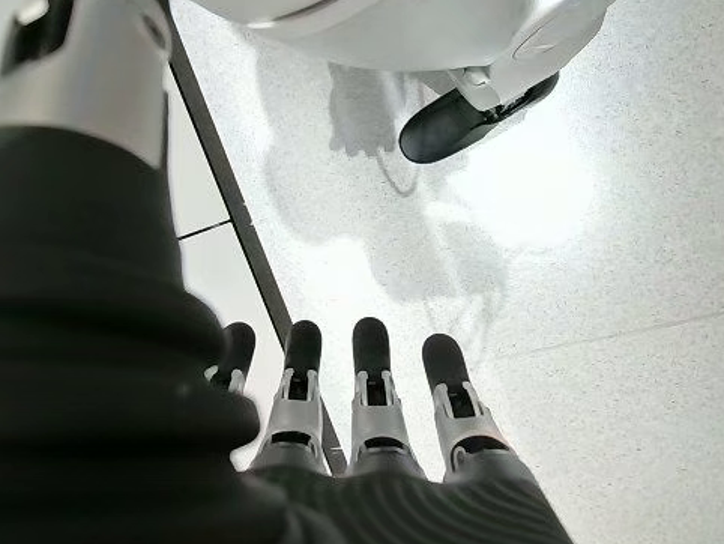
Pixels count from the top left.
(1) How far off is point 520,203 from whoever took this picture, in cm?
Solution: 57.5 centimeters
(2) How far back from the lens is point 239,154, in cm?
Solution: 61.0 centimeters
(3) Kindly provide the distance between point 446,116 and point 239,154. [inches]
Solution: 10.7 inches
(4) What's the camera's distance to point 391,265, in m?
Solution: 0.620 meters
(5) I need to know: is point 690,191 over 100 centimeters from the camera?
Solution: no
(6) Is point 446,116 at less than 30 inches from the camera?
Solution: yes
